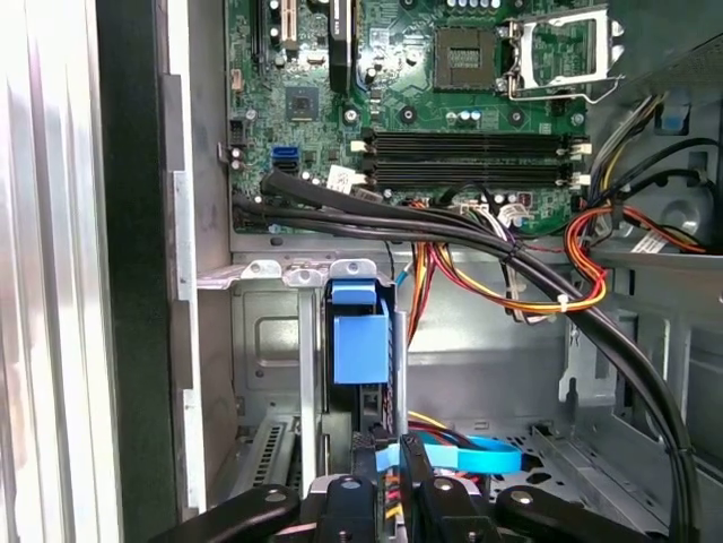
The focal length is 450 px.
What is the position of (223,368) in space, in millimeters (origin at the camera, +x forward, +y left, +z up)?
(288, 89, -59)

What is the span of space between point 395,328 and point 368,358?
0.018 m

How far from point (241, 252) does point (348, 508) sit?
23.8 centimetres

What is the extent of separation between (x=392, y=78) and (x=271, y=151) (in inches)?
3.74

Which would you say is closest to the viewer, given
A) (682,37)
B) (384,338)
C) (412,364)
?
(384,338)

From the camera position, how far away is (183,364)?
0.156m

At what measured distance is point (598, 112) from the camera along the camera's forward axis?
1.049 feet

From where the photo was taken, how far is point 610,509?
9.16 inches

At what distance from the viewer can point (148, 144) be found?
14.5 centimetres

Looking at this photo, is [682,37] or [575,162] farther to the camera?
[575,162]

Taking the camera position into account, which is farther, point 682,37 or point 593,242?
point 593,242

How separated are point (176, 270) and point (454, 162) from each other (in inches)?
8.23

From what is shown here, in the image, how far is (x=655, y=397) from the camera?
0.694 ft

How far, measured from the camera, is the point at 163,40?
14.6 cm

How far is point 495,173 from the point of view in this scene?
0.303 metres

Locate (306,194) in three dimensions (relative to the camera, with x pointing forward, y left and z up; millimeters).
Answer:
(238, 29, 44)

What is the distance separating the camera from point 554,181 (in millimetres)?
306

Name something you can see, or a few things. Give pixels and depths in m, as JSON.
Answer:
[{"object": "drive cage", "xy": [272, 341], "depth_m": 0.325}]
